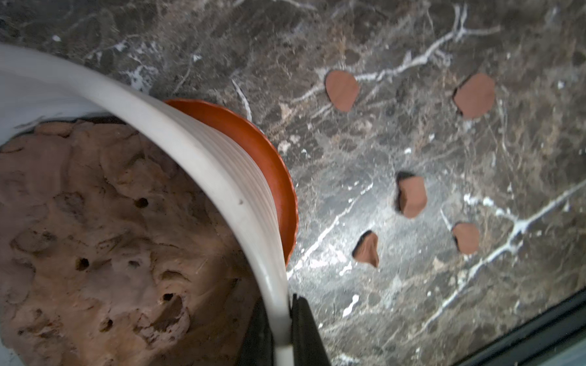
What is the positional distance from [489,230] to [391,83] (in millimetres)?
200

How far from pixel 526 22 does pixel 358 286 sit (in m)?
0.322

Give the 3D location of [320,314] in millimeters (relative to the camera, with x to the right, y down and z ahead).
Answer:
(32, 148, 268)

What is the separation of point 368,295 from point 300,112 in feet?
0.710

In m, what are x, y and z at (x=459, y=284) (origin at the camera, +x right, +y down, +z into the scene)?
(0.200, 0.115, 0.278)

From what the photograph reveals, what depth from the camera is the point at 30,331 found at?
4.78 inches

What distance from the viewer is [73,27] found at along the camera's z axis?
0.205 meters

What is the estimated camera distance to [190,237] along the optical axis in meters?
0.129

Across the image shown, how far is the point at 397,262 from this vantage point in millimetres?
267

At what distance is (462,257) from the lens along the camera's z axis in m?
0.273

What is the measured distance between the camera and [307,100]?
23.4cm

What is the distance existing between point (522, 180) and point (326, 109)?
0.241m

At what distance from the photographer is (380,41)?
0.233 meters

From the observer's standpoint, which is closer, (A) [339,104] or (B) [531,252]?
(A) [339,104]

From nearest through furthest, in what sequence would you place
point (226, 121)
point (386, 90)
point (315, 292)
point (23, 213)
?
1. point (23, 213)
2. point (226, 121)
3. point (386, 90)
4. point (315, 292)

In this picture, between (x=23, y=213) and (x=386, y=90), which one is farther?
(x=386, y=90)

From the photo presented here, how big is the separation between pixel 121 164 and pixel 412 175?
267mm

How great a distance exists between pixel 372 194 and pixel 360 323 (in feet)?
0.494

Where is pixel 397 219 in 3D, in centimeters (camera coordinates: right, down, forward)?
(12.0, 3.9, 26.0)

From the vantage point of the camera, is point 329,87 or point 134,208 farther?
point 329,87

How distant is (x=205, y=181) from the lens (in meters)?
0.066

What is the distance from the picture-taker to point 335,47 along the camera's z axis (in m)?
0.229

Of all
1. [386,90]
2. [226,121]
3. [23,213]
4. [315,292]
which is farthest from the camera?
[315,292]
